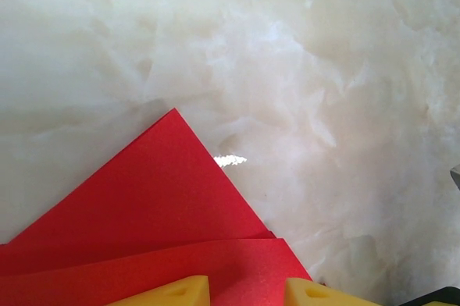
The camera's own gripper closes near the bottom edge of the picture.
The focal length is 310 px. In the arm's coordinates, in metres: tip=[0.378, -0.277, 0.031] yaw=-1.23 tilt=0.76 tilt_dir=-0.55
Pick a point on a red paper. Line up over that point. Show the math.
Red paper: pixel (158, 218)
Spot straight below the gripper: (232, 283)
Error right in the image ≈ -0.024 m
Error up in the image ≈ 0.022 m
Image right, in the arm's axes = (cos(yaw), sin(yaw)) = (cos(-1.23), sin(-1.23)) = (0.334, -0.942)
Image up, in the arm's axes = (-sin(yaw), cos(yaw)) = (0.942, 0.334)
Move = error right * image right + error up * image up = -0.024 * (0.334, -0.942) + 0.022 * (0.942, 0.334) = (0.013, 0.030) m
New position = tip + move = (0.378, -0.277) + (0.013, 0.030) = (0.391, -0.247) m
Length of the move = sqrt(0.013^2 + 0.030^2) = 0.033 m
Lined up to begin with (within 0.02 m)? 0.033 >= 0.02, so no
